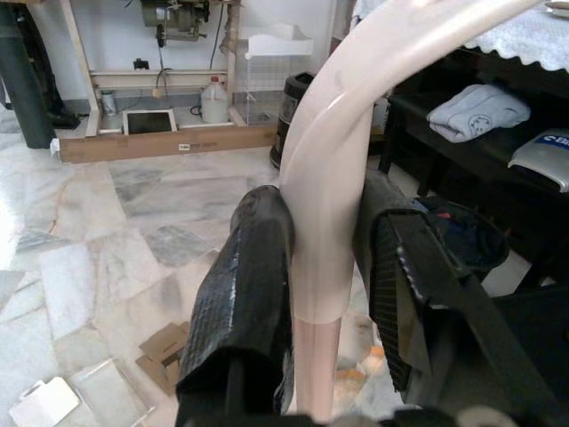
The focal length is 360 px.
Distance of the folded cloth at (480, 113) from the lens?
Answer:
approximately 984mm
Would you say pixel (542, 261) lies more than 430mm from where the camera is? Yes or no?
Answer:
yes
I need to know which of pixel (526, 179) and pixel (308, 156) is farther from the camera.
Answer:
pixel (526, 179)
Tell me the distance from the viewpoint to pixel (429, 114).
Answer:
approximately 1129mm
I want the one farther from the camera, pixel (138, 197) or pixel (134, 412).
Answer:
pixel (138, 197)
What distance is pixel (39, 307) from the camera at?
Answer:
approximately 1016mm
